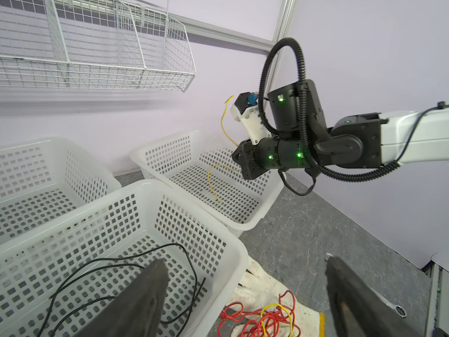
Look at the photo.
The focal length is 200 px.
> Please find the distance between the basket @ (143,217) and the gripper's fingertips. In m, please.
0.387 m
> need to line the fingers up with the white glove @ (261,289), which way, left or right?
right
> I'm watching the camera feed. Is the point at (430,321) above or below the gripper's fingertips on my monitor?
below
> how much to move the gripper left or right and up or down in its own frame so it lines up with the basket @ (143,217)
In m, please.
0.203 m to the left, then 0.203 m down
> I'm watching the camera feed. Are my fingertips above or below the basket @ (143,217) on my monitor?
below
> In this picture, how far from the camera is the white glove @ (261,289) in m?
0.384 m
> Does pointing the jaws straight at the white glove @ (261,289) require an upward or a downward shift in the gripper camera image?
down
